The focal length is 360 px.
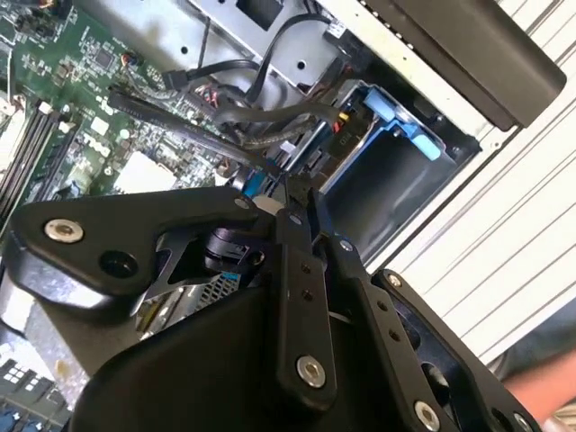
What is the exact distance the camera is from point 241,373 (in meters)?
0.07

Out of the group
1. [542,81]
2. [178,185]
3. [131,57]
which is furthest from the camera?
[178,185]

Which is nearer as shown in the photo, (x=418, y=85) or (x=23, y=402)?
(x=418, y=85)

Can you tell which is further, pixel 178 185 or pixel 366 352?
pixel 178 185

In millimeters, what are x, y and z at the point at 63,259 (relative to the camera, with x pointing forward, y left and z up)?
(63, 40, -8)

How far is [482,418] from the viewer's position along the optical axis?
0.251 ft

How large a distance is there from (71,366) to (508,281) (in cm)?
43.4

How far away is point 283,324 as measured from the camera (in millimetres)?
71

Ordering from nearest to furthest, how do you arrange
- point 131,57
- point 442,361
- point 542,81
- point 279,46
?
point 442,361, point 542,81, point 279,46, point 131,57

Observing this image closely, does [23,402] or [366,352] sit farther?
[23,402]

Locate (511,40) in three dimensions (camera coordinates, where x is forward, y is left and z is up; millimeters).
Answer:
(153, -98, 76)

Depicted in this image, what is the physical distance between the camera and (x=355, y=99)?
0.595 feet

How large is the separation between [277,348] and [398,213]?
16.9 cm

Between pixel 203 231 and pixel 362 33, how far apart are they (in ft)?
0.38

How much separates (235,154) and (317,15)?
0.10 metres

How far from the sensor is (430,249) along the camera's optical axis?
378 mm

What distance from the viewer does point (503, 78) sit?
0.515 ft

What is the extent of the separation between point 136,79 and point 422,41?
245 millimetres

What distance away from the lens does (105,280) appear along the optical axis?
6.4 centimetres

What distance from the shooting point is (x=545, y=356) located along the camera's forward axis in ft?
2.05

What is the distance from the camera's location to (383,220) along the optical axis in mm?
225

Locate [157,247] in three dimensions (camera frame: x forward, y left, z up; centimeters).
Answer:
(8.6, 3.1, -0.8)

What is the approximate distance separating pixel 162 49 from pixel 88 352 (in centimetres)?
30.5
